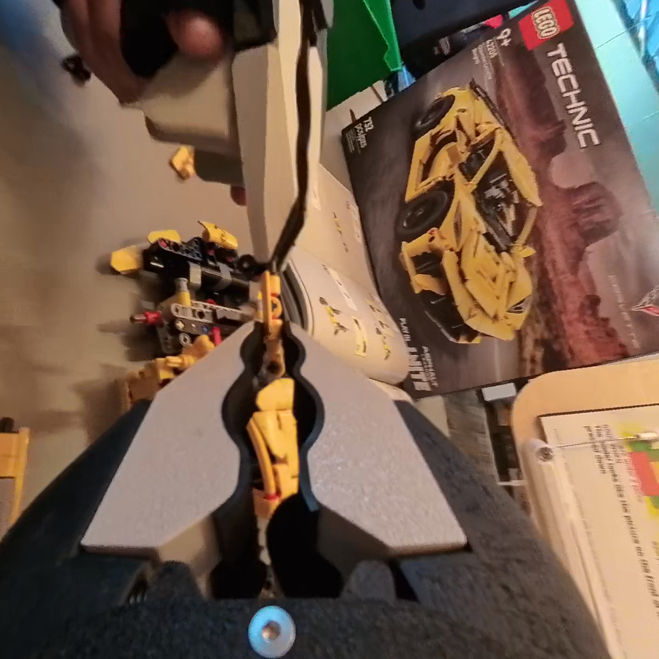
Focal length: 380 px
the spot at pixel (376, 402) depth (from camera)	9.6 cm.
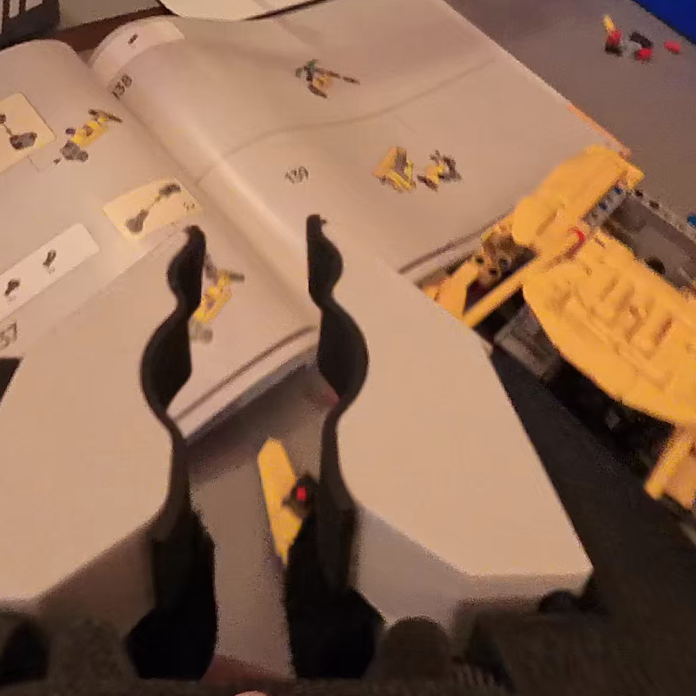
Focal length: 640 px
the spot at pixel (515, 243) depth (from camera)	27.4 cm.
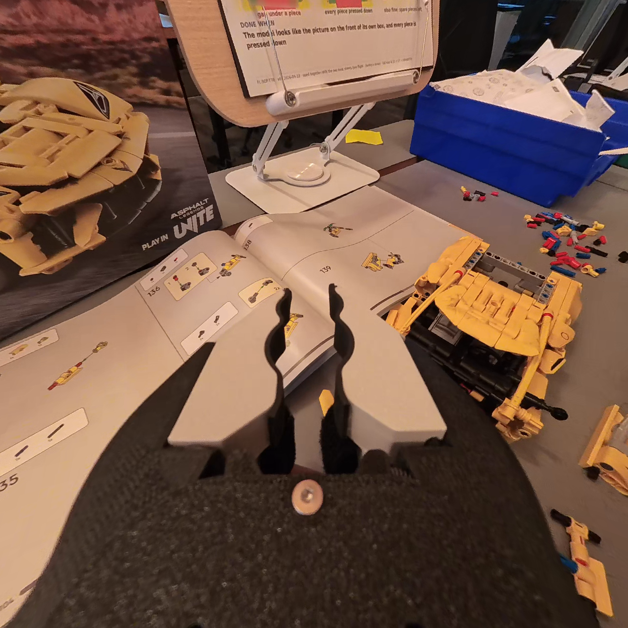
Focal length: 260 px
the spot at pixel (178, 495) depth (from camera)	5.0 cm.
